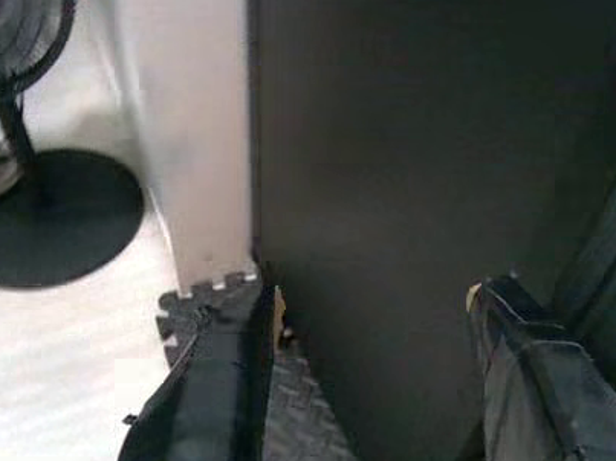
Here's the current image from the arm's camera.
Input: Could you check which is nearer to the camera, the spot at pixel <187, 446> or the spot at pixel <214, 263>?
Output: The spot at pixel <187, 446>
Input: Can you tell how far the spot at pixel <497, 357> is from the camera?
Output: 9.1 cm
Input: Give me the range from the camera to the spot at pixel <520, 338>.
Output: 8.5 cm
Input: Compare the depth of the spot at pixel <94, 243> and the spot at pixel <3, 103>; which is closer to the camera?
Output: The spot at pixel <3, 103>
